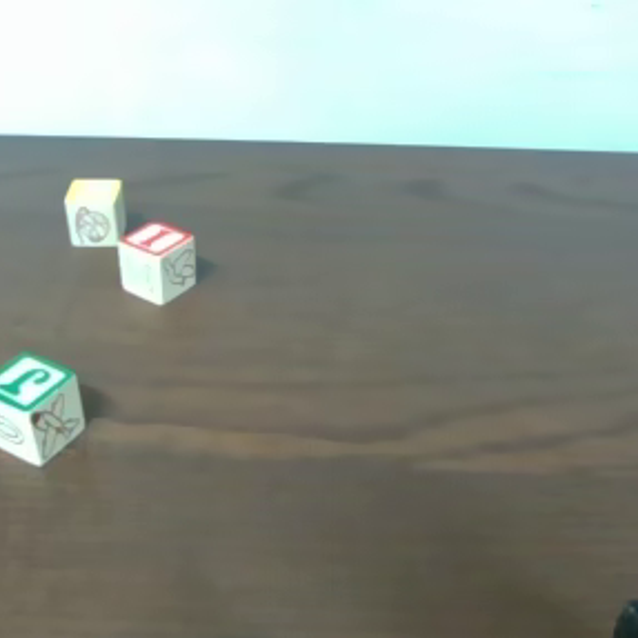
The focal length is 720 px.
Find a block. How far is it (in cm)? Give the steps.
Location: (27, 392)
Edge pixels: (4, 365), (61, 450)
Size in the image = √((61 - 4)² + (450 - 365)²) = 102 px
Actual size ≈ 4.2 cm
Distance = focal length · actual size / size in the image = 720 · 4.2 / 102 = 29.6 cm
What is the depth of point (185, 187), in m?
0.50
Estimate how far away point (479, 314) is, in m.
0.38
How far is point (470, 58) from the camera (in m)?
0.52
